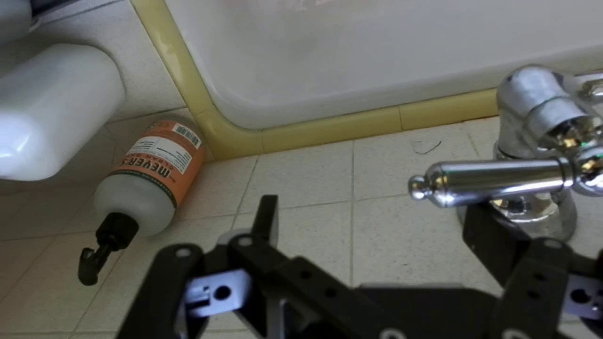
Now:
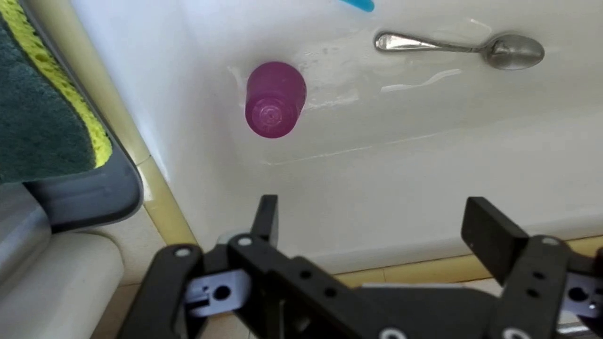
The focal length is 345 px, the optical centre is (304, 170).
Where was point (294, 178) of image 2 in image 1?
[310, 28]
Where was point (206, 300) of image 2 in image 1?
on the gripper
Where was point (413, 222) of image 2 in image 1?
[440, 56]
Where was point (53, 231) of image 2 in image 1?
[37, 13]
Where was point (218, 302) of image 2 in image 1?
on the gripper
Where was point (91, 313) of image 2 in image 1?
[84, 111]
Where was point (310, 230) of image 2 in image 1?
[322, 74]
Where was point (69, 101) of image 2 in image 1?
out of view
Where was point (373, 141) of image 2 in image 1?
out of view
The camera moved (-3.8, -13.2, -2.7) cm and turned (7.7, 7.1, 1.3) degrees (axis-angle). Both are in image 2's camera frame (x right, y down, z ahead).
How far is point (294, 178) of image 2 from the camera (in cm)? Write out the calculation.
Same point in image 1: (310, 28)
Lens distortion: small
With the camera's turn undone = (310, 28) rotated by (-7.7, -7.1, -1.3) degrees = (265, 79)
Parallax in y = 79 − 178 = -99 px
Pixels from centre = 79 − 170 = -91 px
Depth = (focal length × move down − pixels from centre × move ahead) / parallax = (345 × (-13.2) − (-91) × (-2.7)) / (-99) = (-4554 − 245.7) / (-99) = -4799.7 / (-99) = 48.5 cm
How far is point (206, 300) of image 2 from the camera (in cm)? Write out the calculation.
Same point in image 1: it moves with the camera, so can't triangulate
Depth ≈ 11.2 cm
